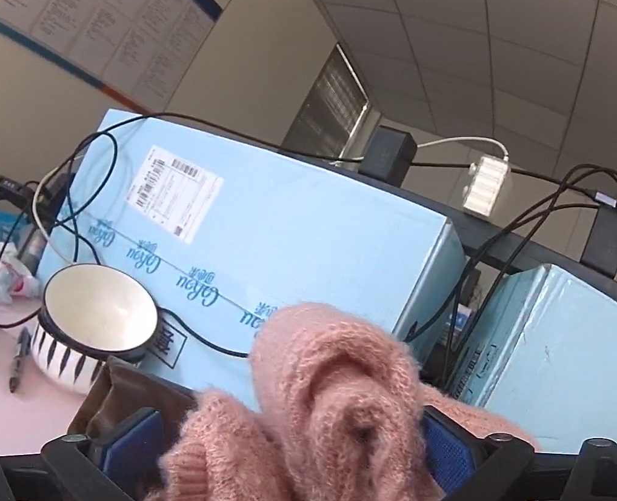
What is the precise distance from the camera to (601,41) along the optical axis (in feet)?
6.019

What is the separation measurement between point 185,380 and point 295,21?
301.7 cm

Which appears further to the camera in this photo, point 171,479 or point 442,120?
point 442,120

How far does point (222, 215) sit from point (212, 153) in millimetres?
74

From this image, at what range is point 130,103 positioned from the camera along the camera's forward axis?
2098 mm

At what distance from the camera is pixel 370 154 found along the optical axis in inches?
19.25

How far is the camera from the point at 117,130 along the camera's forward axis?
536 millimetres

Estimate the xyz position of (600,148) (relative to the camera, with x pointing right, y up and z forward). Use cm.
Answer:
(217.0, 81.9, 281.1)

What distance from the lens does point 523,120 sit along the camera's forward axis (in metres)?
3.154

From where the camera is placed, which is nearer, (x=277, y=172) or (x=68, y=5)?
(x=277, y=172)

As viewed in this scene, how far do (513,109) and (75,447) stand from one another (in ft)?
11.891

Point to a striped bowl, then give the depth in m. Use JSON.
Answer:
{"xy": [93, 323], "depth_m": 0.383}

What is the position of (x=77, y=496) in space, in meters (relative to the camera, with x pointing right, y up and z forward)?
(-0.042, -0.044, 0.065)

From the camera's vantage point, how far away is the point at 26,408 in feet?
0.959

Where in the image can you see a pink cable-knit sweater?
[323,418]

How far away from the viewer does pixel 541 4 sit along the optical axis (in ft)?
6.152

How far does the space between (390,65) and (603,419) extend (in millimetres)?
3628

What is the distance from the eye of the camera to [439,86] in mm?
3413

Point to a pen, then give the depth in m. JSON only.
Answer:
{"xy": [17, 358], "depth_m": 0.342}

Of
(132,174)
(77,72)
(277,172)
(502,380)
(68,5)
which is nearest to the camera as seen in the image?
(502,380)
